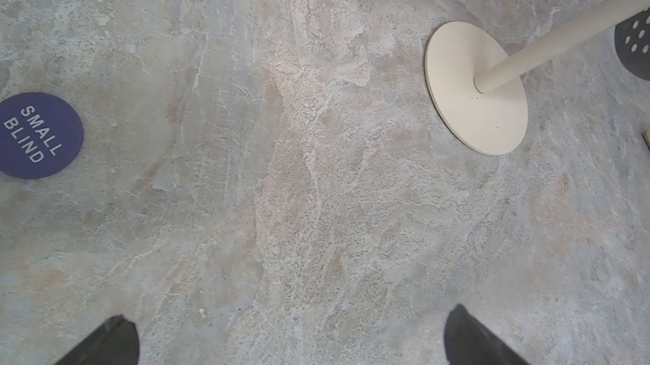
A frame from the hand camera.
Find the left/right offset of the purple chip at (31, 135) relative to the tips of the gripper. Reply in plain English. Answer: The arm's lateral step to align the jaws with the purple chip at (31, 135) is 0.147 m to the left.
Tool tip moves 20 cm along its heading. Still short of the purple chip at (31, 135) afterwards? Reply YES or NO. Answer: NO
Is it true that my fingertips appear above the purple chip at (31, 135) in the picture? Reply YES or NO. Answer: NO.
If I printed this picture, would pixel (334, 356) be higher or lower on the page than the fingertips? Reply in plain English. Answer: Pixel (334, 356) is lower in the picture.
